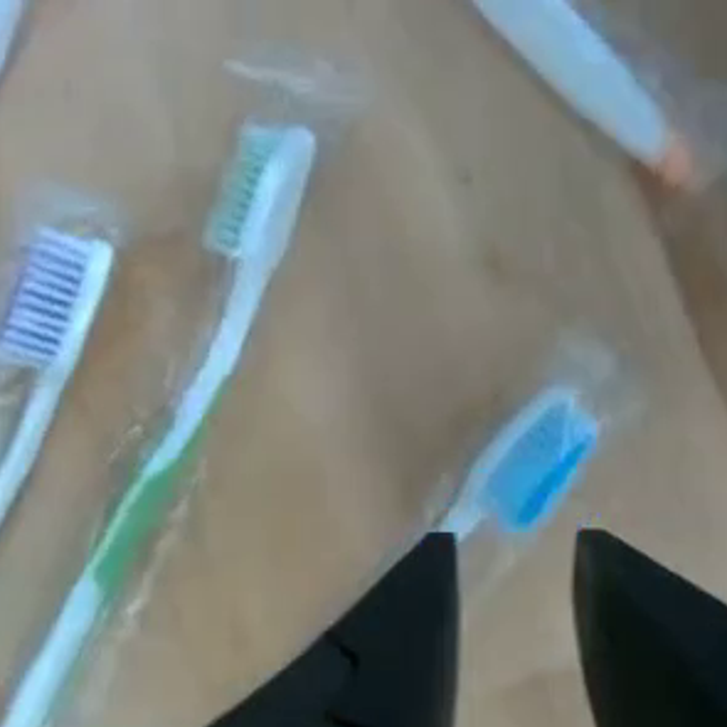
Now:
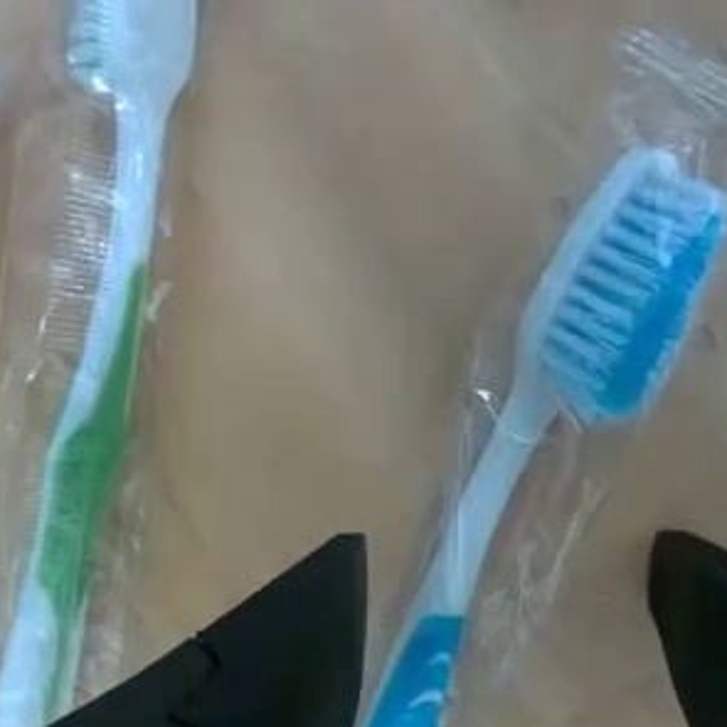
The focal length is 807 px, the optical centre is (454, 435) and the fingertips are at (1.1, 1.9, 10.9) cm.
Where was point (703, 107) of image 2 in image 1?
[594, 373]
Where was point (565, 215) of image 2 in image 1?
[499, 406]
